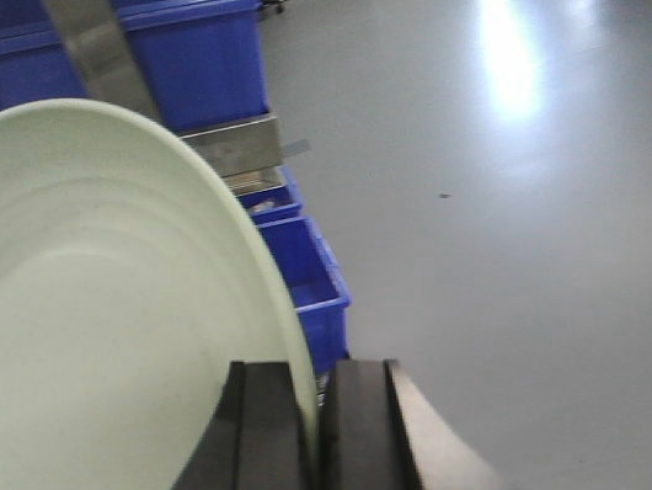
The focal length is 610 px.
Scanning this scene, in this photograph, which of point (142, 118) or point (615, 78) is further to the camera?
point (615, 78)

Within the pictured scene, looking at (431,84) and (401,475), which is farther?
(431,84)

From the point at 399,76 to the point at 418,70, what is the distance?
0.308 feet

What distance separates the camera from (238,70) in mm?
771

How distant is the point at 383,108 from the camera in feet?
8.55

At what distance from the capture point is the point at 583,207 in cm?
167.3

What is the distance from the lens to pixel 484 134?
216.6 cm

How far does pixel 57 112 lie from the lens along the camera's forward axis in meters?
0.17

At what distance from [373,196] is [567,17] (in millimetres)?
1551

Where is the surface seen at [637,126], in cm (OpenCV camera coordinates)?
(97.1, -37.1, 193.4)

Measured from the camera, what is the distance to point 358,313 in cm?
157.9

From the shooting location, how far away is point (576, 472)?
1.08 m

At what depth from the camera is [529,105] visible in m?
2.25

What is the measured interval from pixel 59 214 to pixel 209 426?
12.1cm

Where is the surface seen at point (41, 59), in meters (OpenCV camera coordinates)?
(-0.334, -0.218, 0.714)

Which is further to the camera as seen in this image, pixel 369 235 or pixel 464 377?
pixel 369 235

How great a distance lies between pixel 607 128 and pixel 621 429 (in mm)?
1161

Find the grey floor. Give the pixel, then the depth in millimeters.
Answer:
[512,207], 1764 millimeters
